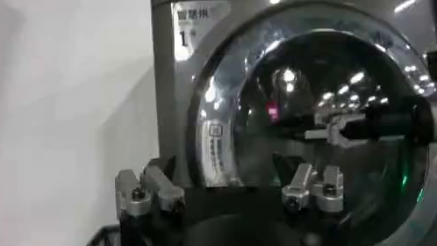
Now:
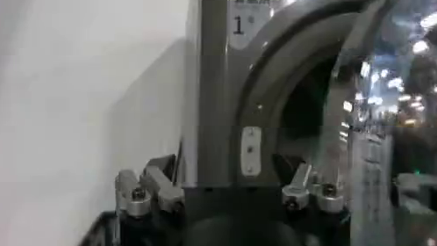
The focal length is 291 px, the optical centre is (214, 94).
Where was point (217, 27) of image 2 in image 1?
[165, 43]
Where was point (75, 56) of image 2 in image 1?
[64, 84]
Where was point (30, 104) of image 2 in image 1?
[26, 133]
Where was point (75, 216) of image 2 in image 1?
[76, 235]
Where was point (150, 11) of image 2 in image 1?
[130, 35]
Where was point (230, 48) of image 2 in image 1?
[177, 60]
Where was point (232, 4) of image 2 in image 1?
[177, 22]
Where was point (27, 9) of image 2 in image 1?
[16, 45]
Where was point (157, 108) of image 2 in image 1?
[145, 124]
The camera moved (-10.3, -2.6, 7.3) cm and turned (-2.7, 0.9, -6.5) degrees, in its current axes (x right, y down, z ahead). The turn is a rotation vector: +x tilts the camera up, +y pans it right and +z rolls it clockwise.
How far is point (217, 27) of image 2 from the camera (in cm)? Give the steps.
Match in image 1: (165, 43)
Lens distortion: small
With the camera's turn undone = (165, 43) rotated by (2.7, -0.9, 6.5) degrees = (167, 23)
Shift in x = 167 - 217 = -50 px
Pixels from centre = 167 - 214 = -47 px
Depth = (focal length * move right - pixels from centre * move ahead) / shift = (291 * (-10.3) - (-47) * 7.3) / (-50) = (-2997.3 - (-343.1)) / (-50) = -2654.2 / (-50) = 53.1 cm
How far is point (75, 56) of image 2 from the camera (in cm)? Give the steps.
Match in image 1: (64, 84)
Lens distortion: small
With the camera's turn undone = (64, 84) rotated by (2.7, -0.9, 6.5) degrees = (60, 53)
Shift in x = 60 - 75 = -15 px
Pixels from centre = 60 - 214 = -154 px
Depth = (focal length * move right - pixels from centre * move ahead) / shift = (291 * (-10.3) - (-154) * 7.3) / (-15) = (-2997.3 - (-1124.2)) / (-15) = -1873.1 / (-15) = 124.9 cm
